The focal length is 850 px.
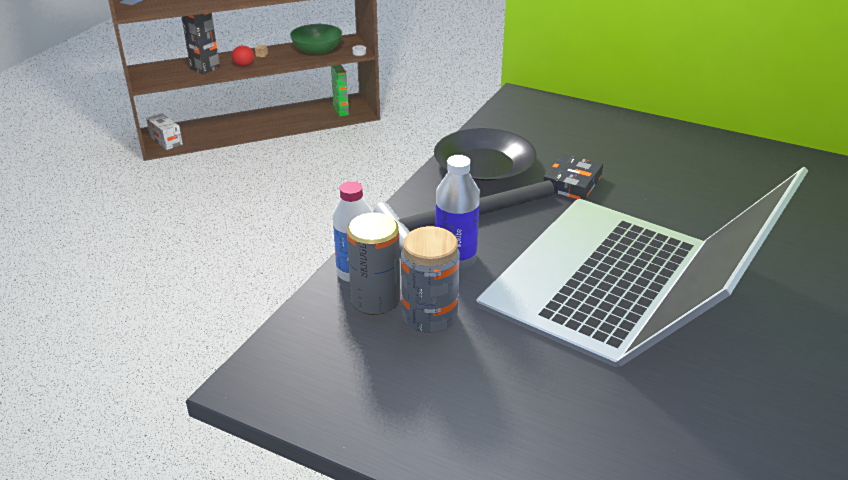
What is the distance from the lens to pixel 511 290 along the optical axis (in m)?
1.133

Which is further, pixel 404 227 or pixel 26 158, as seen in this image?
pixel 26 158

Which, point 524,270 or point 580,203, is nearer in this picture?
point 524,270

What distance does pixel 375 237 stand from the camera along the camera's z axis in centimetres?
104.2

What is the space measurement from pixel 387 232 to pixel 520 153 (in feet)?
1.499

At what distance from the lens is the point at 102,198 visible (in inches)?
110.30

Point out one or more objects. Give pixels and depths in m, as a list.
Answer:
- plate (487, 152): 1.451 m
- laptop (627, 276): 1.157 m

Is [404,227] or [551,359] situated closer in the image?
[551,359]

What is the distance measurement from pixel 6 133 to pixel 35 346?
1.284 metres

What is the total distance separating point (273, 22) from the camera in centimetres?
407.7

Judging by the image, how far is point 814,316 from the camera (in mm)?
1110

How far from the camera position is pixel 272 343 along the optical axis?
3.493 feet

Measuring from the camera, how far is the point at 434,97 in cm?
342.0

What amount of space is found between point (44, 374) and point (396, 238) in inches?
57.49

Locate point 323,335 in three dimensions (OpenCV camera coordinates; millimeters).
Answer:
(-128, 122, 1077)

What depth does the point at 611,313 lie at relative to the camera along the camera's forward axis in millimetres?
1095

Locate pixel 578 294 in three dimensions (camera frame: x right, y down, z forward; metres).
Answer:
(0.206, 0.072, 1.125)

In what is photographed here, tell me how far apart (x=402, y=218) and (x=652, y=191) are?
1.363 feet
